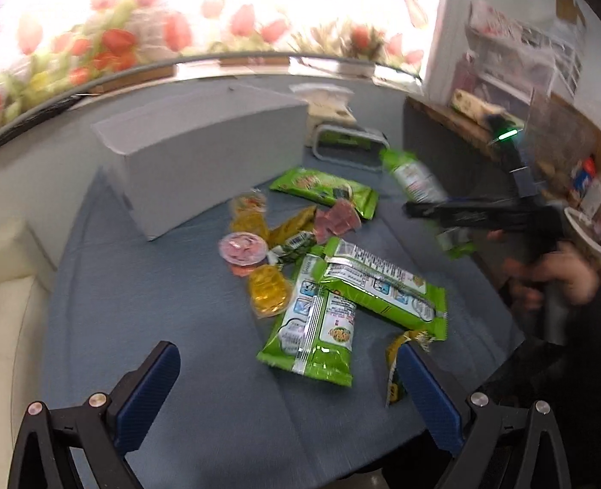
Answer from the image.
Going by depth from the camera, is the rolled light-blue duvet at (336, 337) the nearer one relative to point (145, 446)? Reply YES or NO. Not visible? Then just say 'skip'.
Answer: skip
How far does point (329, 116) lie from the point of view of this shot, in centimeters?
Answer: About 46.8 cm
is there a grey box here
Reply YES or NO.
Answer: YES
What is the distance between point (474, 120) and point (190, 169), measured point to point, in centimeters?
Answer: About 80.5 cm
